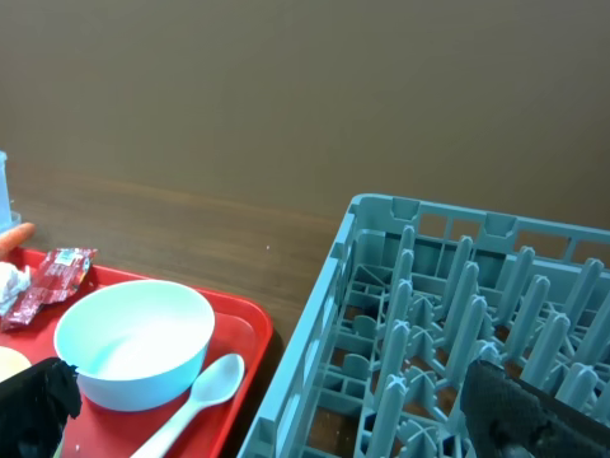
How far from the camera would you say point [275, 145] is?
62.3 centimetres
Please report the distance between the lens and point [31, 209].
58.9 centimetres
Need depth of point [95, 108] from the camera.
67.3 centimetres
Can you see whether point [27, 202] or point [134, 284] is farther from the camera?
Point [27, 202]
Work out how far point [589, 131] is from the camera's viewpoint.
52.0 centimetres
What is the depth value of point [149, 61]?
61.9 centimetres
